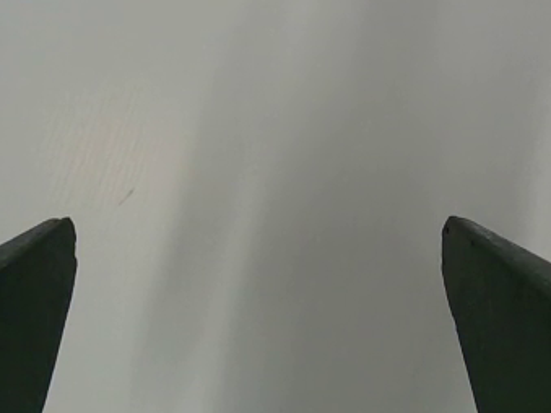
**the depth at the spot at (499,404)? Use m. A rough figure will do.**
The camera is 0.12 meters from the spot at (499,404).

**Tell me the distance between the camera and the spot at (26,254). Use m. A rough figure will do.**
The depth is 0.12 meters.

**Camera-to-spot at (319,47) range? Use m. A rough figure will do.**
Around 0.30 meters.

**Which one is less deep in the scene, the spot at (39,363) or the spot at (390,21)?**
Looks like the spot at (39,363).

